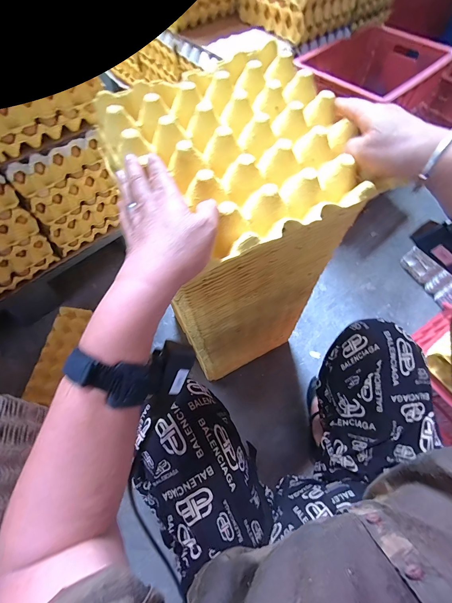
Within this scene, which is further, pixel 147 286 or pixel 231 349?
pixel 231 349

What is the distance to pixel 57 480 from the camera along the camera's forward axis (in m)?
0.197

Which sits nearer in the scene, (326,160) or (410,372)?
(326,160)

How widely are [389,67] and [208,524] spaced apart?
1561 mm

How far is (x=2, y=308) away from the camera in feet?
2.798

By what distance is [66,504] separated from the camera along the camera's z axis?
7.74 inches

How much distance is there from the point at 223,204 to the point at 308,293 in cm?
40.7

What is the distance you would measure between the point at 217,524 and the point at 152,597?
21.2 cm

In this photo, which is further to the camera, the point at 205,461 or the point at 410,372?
the point at 410,372

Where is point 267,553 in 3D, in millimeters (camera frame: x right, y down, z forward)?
(46, 281, 315)

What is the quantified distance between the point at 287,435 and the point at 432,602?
2.323 feet

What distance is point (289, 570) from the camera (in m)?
0.236

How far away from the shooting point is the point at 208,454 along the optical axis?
0.378 m

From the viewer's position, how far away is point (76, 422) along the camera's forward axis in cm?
20.4

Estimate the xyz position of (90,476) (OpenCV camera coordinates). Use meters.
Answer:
(-0.100, 0.129, 0.207)

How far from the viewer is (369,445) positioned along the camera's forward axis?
429 millimetres

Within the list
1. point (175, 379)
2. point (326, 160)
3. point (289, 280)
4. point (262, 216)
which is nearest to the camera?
point (175, 379)

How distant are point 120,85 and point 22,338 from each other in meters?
1.364

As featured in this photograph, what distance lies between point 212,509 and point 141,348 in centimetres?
27.1

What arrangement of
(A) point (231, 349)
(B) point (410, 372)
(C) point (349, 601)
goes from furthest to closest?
1. (A) point (231, 349)
2. (B) point (410, 372)
3. (C) point (349, 601)

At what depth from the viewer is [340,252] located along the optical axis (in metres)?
1.147

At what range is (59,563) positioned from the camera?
0.181 metres

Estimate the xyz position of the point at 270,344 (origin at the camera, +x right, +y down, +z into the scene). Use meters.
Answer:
(0.135, 0.131, 0.853)
